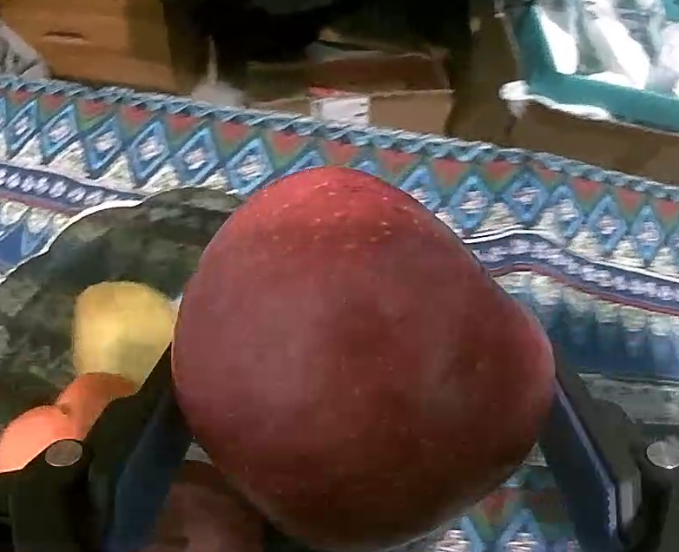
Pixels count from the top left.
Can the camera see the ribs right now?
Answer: No.
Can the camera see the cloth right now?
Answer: Yes.
